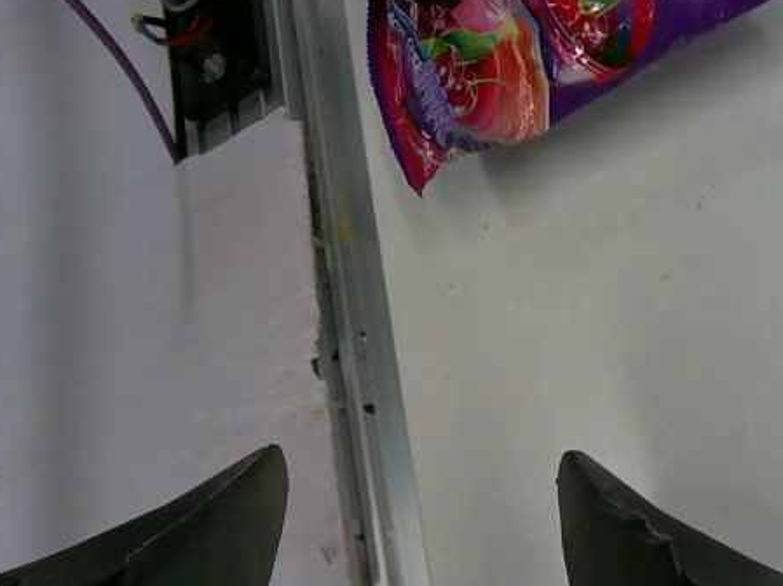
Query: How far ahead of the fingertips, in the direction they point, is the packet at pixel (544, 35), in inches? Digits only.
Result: 6.9
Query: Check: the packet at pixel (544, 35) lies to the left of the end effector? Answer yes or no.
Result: no
